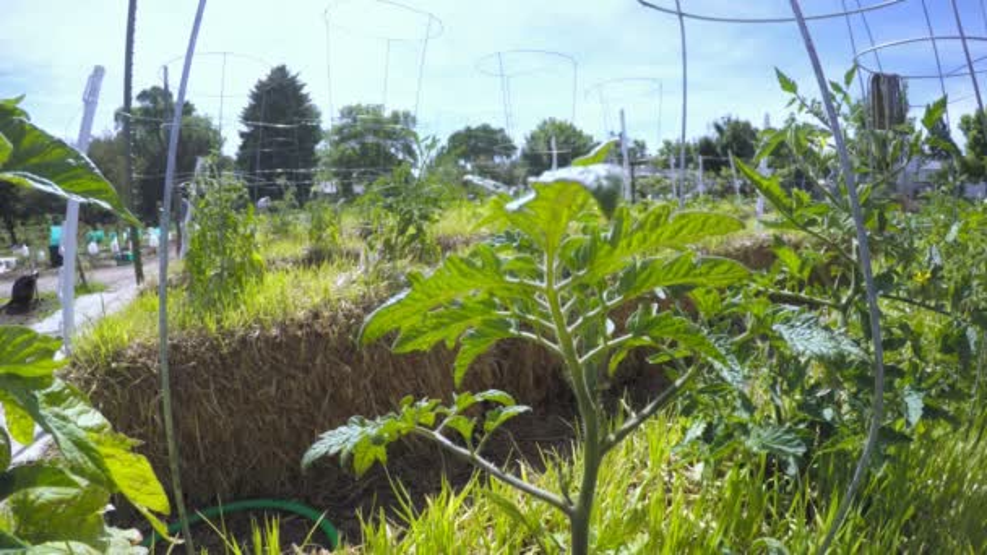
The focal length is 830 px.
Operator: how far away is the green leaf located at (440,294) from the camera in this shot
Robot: approximately 615 mm
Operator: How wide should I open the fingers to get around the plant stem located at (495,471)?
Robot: approximately 9 mm
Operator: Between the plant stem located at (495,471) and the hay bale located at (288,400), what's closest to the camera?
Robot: the plant stem
